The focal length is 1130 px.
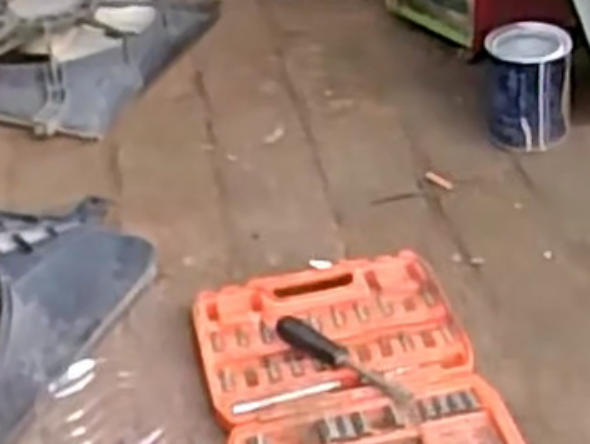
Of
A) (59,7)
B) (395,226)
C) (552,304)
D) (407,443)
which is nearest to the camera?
(407,443)

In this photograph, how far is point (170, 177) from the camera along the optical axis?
1383 millimetres

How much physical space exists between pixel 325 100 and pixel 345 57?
0.126 meters

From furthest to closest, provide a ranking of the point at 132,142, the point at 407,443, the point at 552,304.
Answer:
the point at 132,142, the point at 552,304, the point at 407,443

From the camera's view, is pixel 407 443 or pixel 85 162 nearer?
pixel 407 443

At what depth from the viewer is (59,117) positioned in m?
1.479

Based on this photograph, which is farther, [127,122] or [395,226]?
[127,122]

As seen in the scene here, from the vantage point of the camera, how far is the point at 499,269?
3.987ft

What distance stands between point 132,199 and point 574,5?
1.895 feet

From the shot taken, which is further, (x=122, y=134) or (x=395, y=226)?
(x=122, y=134)

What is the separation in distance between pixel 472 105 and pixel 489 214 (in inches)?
8.47

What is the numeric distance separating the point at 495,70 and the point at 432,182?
15.6cm

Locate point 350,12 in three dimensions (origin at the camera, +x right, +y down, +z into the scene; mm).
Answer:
(84, -318, 1705)

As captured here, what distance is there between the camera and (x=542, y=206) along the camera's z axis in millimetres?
1293

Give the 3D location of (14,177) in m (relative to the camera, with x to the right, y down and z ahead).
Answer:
(-0.331, -0.054, 1.394)

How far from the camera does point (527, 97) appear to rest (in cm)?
133.7

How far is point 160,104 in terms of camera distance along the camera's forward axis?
151.8cm

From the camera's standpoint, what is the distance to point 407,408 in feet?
3.367

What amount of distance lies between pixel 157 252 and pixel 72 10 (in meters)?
0.524

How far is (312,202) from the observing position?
1.344 m

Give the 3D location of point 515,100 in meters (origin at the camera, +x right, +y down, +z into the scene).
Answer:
(0.265, -0.145, 1.339)

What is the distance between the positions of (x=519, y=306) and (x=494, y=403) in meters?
0.165

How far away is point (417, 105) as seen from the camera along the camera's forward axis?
1488 mm
